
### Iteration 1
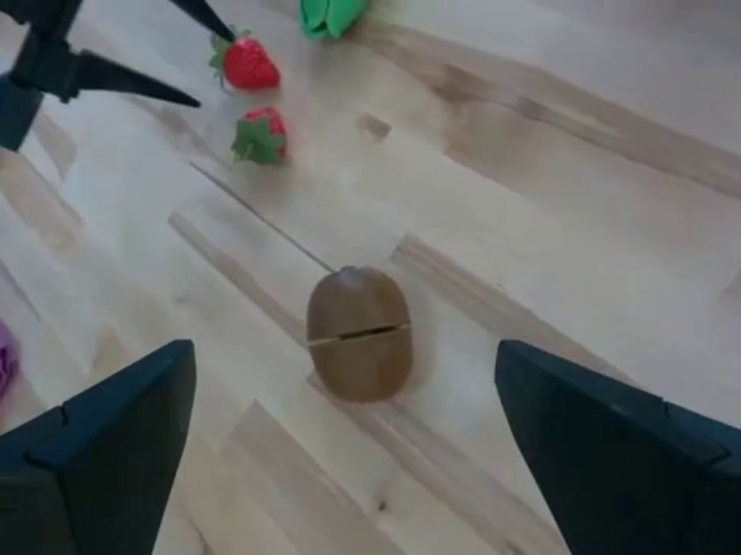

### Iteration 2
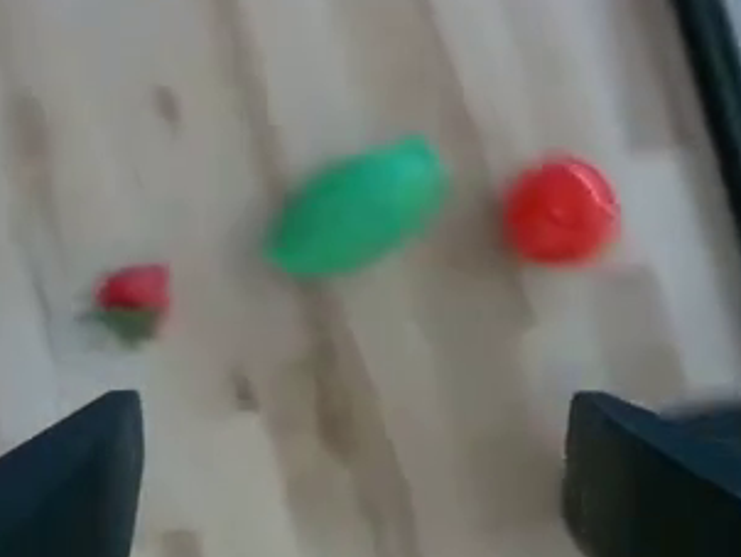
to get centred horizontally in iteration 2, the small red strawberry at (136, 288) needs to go right.
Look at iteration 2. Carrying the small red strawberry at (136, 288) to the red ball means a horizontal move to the right in the frame.
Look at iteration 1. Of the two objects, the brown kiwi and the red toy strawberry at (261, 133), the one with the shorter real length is the red toy strawberry.
